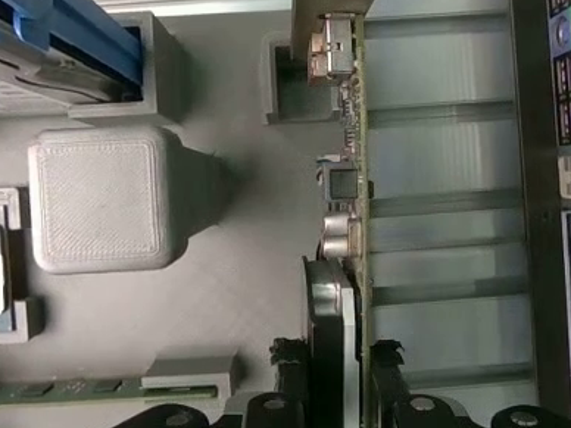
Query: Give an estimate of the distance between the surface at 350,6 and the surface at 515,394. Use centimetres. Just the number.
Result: 20.0
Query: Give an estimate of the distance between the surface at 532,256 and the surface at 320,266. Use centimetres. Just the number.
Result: 12.7
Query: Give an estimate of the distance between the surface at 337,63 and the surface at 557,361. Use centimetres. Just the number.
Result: 17.5
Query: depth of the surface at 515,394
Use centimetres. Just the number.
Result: 26.1
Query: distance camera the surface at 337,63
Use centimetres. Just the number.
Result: 14.6
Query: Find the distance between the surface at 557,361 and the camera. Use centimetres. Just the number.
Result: 24.5
